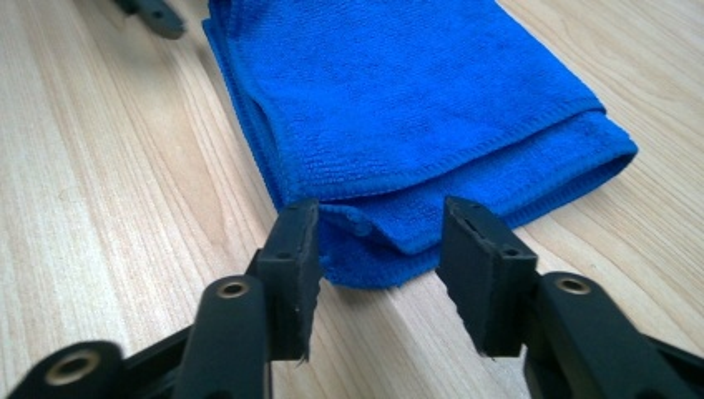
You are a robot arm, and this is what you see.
Does the camera see the point at (259, 93) at a greater distance than the point at (508, 336)? Answer yes or no.

Yes.

Does the camera see the point at (371, 240) at a greater distance than the point at (616, 57)? Answer yes or no.

No.

Does the camera see the point at (527, 315) at a greater distance than the point at (396, 231)? Answer yes or no.

No.

At what distance from the camera does the point at (495, 167) appear, in cm?

15.1

